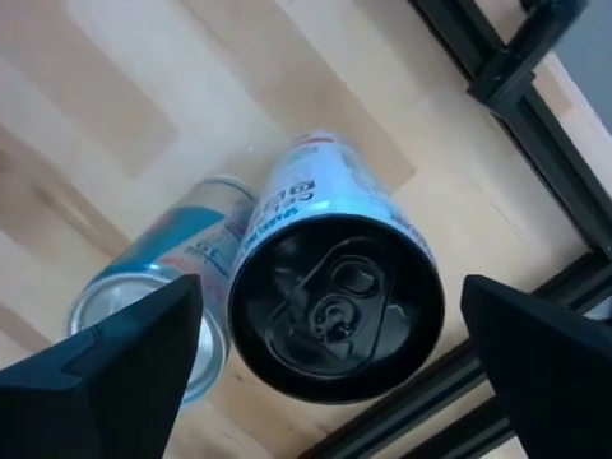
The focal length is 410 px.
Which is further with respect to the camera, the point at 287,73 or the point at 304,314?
the point at 287,73

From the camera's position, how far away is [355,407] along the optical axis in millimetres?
309

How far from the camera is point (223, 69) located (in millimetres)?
233

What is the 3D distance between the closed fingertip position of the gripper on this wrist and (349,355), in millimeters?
16

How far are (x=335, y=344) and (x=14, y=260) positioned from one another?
0.837 ft

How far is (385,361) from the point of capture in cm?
11.4

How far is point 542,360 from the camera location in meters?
0.078

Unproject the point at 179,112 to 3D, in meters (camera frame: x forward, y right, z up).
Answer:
(0.241, -0.074, 0.068)

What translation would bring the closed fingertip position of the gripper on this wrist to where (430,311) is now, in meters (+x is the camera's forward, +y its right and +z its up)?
(0.001, 0.023, -0.004)

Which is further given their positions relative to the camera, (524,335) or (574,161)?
(574,161)

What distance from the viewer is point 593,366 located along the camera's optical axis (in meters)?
0.066

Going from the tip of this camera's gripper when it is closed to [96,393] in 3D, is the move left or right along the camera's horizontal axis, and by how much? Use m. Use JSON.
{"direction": "left", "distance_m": 0.041}

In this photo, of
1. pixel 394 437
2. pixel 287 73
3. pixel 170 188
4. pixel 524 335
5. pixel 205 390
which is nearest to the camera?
pixel 524 335

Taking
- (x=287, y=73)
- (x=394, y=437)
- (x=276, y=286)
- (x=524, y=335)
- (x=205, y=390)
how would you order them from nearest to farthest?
(x=524, y=335) → (x=276, y=286) → (x=205, y=390) → (x=287, y=73) → (x=394, y=437)

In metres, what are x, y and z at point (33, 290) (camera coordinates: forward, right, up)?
(0.277, -0.183, -0.041)

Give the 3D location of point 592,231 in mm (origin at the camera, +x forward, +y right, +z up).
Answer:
(250, 173, -1)

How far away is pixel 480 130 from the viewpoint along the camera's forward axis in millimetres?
245

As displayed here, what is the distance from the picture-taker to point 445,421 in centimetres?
30.5

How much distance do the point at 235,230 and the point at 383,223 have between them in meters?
0.092

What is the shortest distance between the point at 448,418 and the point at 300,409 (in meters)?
0.108

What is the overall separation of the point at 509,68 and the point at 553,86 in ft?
0.163

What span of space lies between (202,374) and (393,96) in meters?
0.181

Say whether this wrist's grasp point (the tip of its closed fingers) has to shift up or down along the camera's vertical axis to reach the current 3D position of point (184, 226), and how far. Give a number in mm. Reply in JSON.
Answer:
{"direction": "up", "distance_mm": 19}

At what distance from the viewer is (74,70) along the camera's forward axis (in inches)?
9.17

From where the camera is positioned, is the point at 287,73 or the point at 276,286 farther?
the point at 287,73

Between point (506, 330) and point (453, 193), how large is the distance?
180mm

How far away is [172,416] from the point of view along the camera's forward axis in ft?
0.288
